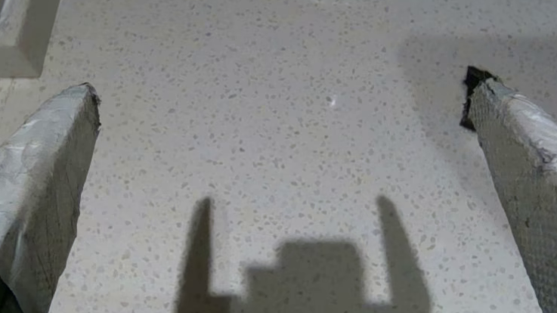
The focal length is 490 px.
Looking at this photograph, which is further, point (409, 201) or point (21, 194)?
point (409, 201)

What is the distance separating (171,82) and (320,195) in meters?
0.13

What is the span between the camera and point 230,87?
34.6 cm

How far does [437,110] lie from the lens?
344 millimetres

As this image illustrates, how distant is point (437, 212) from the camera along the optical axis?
12.38 inches

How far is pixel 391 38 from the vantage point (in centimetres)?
36.7

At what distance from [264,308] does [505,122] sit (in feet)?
0.68

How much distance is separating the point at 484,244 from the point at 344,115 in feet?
0.39

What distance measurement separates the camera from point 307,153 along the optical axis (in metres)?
0.33

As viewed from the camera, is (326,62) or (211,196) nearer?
(211,196)

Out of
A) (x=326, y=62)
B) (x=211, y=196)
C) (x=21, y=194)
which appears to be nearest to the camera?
(x=21, y=194)

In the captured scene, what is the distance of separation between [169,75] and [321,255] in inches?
6.46

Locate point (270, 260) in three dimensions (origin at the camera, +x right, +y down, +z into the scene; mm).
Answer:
(-5, 62, 299)

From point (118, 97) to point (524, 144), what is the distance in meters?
0.29

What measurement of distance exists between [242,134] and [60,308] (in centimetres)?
15.4

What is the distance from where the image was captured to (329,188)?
1.044ft

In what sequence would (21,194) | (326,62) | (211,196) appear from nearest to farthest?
1. (21,194)
2. (211,196)
3. (326,62)

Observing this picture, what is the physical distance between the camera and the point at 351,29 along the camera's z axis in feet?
1.21

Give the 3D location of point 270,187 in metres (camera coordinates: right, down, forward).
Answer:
(-0.005, 0.020, 0.317)

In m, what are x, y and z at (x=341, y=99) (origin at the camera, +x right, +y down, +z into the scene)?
(0.043, -0.040, 0.345)

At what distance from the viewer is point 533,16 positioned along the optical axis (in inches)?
14.90

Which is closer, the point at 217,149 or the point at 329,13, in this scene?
the point at 217,149

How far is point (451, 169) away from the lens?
326mm
